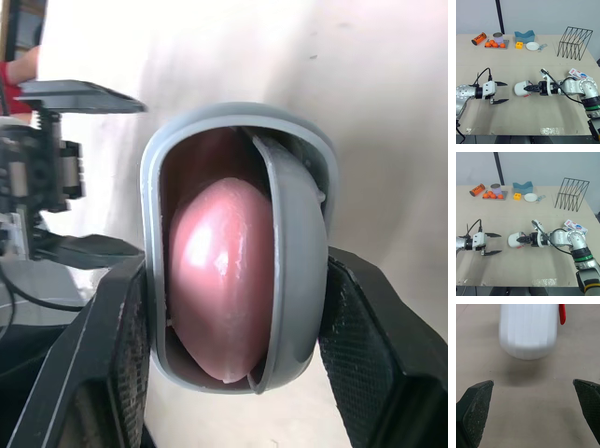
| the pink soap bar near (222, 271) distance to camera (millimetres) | 66 |
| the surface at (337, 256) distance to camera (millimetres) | 80 |
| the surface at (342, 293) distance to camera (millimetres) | 74 |
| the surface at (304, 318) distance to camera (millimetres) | 72 |
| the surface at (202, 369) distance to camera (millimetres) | 84 |
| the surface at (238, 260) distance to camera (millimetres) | 66 |
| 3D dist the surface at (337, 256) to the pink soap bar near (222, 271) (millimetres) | 28 |
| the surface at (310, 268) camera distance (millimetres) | 70 |
